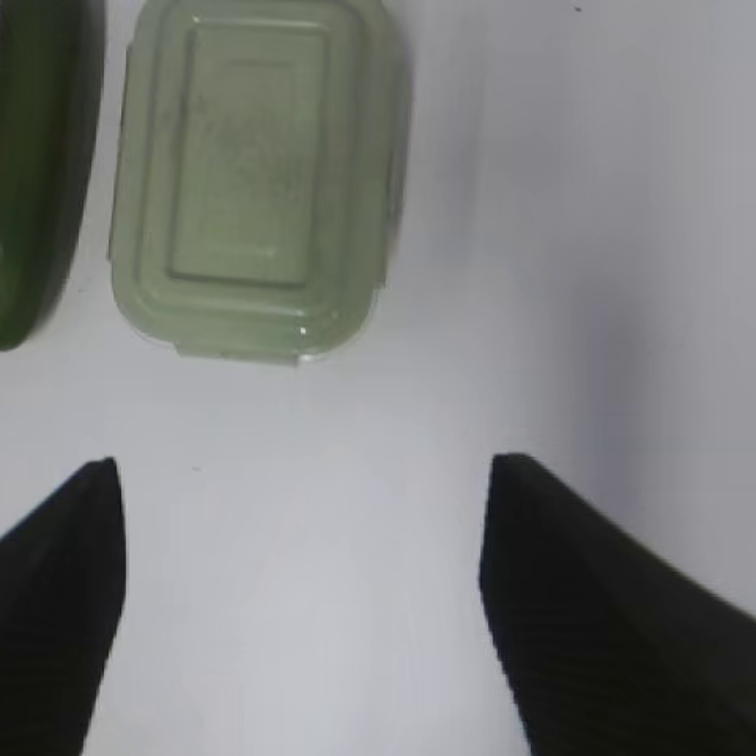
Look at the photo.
Input: how to center the jaws on the lunch box near (257, 174)? left or right, up or down, how much
Output: Left: 1.2 cm, up: 1.5 cm.
Input: What forward distance along the approach axis separates the fingertips from the cucumber near (24, 164)?
Output: 21.9 cm.
Input: From the jaws, how far left or right is the cucumber near (24, 164)?
Output: Left: 10.7 cm.
Input: up or down in the cam view to aim at the cucumber near (24, 164)
Output: Up.
Input: How deep is the lunch box near (257, 174) relative to the fingertips, in the gripper's pointing direction?
Output: 18.3 cm.
